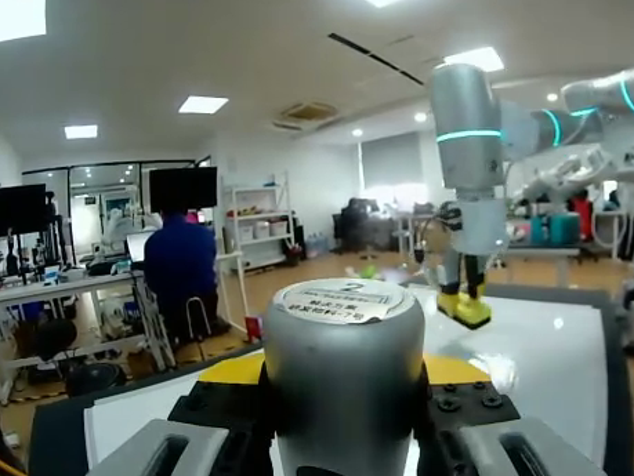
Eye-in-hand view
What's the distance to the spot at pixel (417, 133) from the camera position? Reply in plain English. Around 522 cm.
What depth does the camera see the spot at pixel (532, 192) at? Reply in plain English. Depth: 139 cm.
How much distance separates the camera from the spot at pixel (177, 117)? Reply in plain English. Approximately 389 cm.
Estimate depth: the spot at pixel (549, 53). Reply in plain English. That's 193 cm.
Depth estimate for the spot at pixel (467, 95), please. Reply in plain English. 33 cm from the camera.
